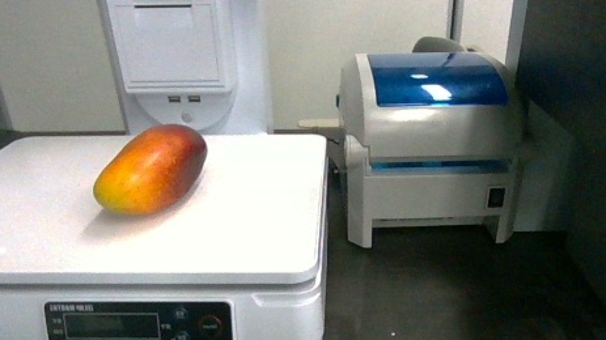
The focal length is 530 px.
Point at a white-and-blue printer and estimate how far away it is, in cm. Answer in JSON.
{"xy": [433, 145], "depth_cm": 49.8}
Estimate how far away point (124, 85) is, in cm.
60.7
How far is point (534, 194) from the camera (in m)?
0.545
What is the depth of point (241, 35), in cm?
61.2
